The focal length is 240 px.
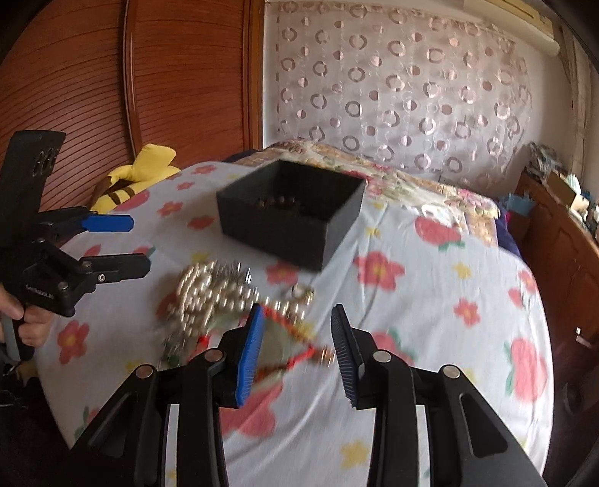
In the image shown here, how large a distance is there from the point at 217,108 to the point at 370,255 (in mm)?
1124

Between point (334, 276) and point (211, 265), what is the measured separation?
11.7 centimetres

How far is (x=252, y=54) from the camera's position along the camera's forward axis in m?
0.99

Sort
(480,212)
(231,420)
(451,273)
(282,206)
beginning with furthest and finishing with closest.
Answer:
(480,212) → (282,206) → (451,273) → (231,420)

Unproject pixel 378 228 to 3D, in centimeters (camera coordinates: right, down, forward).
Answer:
(10.2, -2.0, 29.2)

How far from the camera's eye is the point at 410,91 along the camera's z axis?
1436 millimetres

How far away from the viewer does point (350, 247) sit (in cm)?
25.8

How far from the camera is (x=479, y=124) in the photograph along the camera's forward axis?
4.210 feet

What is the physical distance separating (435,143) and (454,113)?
1.099ft

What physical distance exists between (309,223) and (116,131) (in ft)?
2.91

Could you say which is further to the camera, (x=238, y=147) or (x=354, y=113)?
(x=354, y=113)

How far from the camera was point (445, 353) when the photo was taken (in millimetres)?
155

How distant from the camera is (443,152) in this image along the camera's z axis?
62.58 inches

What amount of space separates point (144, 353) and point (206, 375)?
13.6 cm

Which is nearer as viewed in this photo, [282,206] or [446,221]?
[282,206]

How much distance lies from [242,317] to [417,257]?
0.20 meters

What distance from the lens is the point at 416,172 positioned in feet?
5.93

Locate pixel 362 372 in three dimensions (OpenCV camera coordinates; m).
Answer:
(0.022, 0.044, 0.069)

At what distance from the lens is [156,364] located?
14.0 cm

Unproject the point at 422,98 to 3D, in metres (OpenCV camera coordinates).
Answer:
(0.973, -1.167, 1.421)

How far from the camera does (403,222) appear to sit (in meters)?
0.30

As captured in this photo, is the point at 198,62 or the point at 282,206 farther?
the point at 198,62

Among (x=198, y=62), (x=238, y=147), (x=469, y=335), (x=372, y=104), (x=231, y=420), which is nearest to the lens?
(x=231, y=420)
